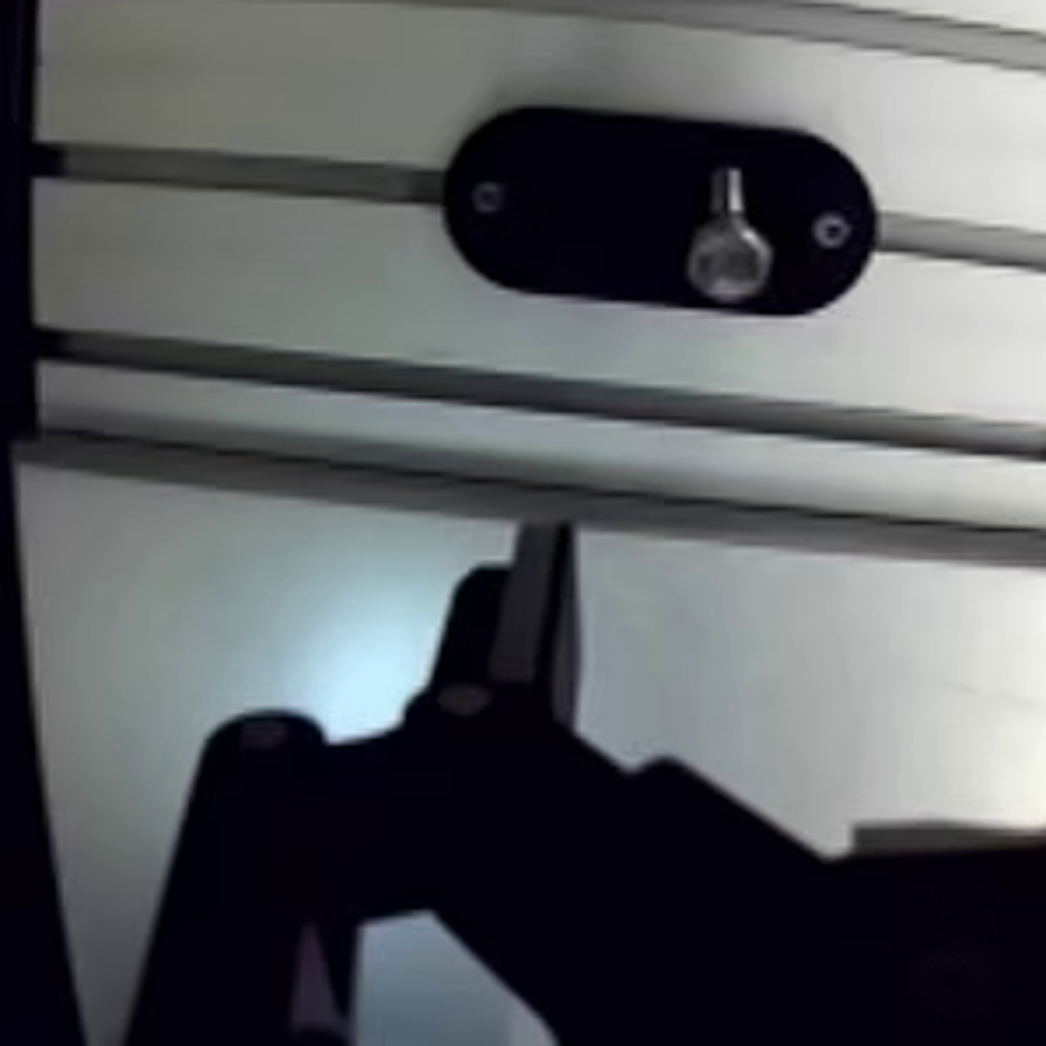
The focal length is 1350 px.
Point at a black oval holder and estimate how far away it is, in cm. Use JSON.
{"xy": [578, 183], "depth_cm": 31.4}
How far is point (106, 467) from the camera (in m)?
0.333
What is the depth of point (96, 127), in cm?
32.0
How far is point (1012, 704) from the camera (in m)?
0.350
